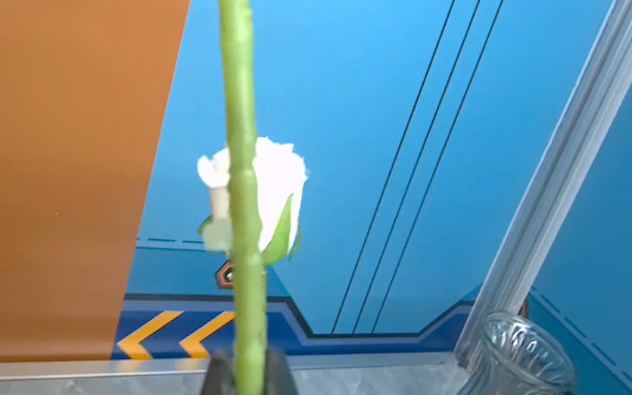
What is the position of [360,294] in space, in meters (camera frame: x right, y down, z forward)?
(0.059, 0.127, 0.820)

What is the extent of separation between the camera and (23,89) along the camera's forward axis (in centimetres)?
46.9

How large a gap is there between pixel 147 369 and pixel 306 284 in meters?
0.236

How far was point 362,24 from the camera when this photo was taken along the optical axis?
58.9cm

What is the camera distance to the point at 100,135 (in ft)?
1.729

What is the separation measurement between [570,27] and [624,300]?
1.129 feet

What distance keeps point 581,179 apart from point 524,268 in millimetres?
156

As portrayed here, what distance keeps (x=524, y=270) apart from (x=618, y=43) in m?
0.344

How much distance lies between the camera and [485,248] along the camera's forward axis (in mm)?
880

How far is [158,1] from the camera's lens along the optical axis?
0.478 m

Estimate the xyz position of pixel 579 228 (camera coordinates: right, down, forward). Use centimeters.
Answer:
(37.2, 3.1, 81.6)

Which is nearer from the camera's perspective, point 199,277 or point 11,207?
point 11,207

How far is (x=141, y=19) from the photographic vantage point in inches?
18.92

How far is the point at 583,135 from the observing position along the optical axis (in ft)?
2.564

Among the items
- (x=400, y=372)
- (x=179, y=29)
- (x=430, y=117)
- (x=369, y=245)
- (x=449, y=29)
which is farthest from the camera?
(x=400, y=372)

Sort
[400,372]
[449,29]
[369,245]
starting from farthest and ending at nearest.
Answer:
[400,372], [369,245], [449,29]

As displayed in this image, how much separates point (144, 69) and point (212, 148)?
124 millimetres

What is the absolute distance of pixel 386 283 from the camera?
0.830 meters

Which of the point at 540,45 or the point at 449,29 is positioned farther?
the point at 540,45

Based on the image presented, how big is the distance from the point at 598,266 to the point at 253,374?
2.666 ft

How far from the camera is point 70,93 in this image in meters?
0.490

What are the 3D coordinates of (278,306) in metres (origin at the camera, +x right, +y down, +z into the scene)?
(-0.061, 0.138, 0.764)

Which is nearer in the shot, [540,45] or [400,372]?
[540,45]
